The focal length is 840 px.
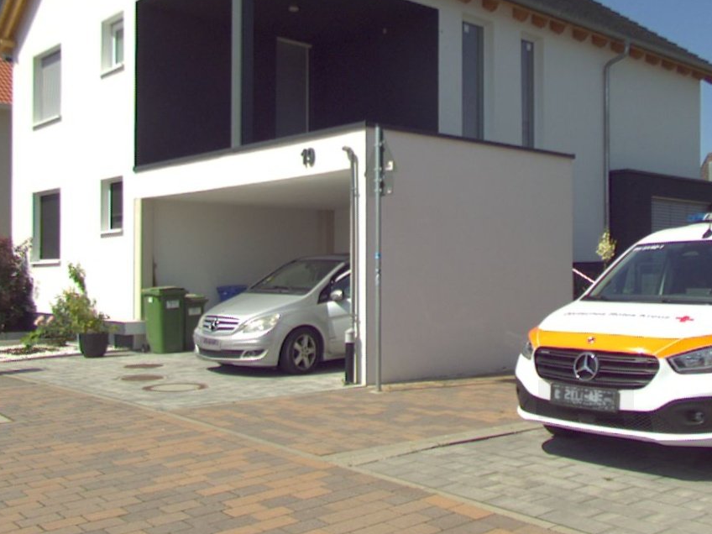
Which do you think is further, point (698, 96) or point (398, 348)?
point (698, 96)

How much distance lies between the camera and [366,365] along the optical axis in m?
9.92

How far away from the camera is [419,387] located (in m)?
10.3

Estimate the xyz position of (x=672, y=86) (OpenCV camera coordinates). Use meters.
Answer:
(7.77, -4.30, 20.32)

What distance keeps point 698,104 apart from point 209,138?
12869 millimetres

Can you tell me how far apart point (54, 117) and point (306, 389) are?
10.7m

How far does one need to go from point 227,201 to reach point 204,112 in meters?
2.11

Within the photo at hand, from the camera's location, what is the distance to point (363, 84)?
1633 centimetres

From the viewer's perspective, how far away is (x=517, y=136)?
53.3 feet

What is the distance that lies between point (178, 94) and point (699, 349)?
456 inches

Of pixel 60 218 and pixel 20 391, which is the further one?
pixel 60 218

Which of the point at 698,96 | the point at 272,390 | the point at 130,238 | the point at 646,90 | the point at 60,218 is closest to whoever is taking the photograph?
the point at 272,390

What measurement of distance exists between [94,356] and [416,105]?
23.0 feet

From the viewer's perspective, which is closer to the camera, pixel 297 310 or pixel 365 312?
pixel 365 312

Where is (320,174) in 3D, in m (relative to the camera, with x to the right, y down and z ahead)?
(-0.45, -1.14, 10.56)

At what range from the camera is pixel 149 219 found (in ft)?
47.1

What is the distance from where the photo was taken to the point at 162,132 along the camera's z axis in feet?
48.5

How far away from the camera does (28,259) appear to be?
1805cm

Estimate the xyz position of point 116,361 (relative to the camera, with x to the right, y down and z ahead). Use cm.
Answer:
(-377, 144, 1327)

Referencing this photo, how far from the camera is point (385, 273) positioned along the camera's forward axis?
9.92 m

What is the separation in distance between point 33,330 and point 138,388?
6052mm

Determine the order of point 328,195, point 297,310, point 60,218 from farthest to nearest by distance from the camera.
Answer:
point 60,218, point 328,195, point 297,310

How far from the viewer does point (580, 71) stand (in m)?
17.7
